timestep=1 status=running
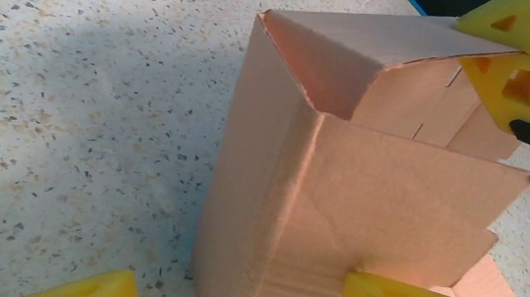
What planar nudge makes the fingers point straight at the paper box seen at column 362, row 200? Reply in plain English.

Depth aside, aligning with the paper box seen at column 362, row 200 needs a move of 2.5 cm right and 2.8 cm up.

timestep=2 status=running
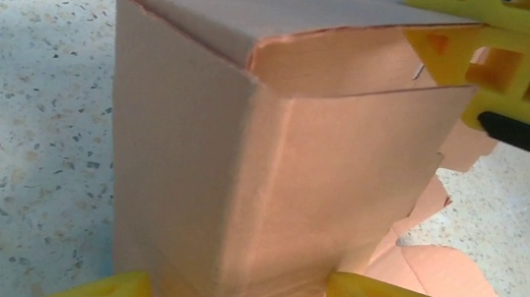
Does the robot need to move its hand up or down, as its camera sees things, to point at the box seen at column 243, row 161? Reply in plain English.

Per the wrist feed, pointing the jaws at the box seen at column 243, row 161 needs a move up.

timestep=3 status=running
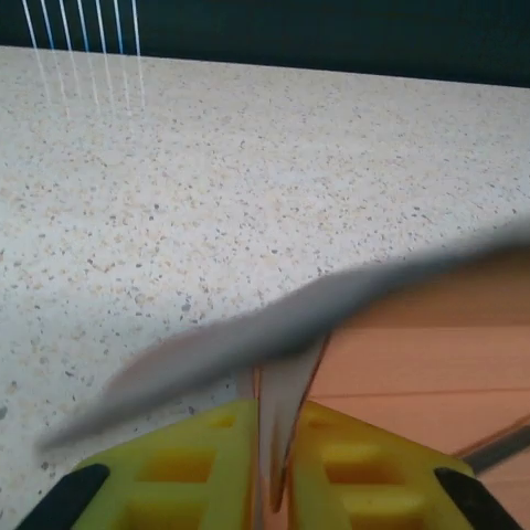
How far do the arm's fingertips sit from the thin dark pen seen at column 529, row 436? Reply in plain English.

The thin dark pen seen at column 529, row 436 lies roughly 13.7 cm from the fingertips.

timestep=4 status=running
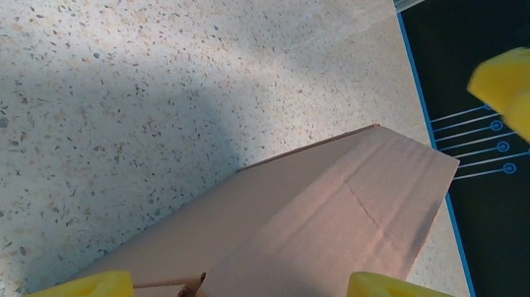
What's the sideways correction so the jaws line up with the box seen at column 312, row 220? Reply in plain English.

In the left-right direction, the box seen at column 312, row 220 is displaced from the claw by 2.2 cm right.

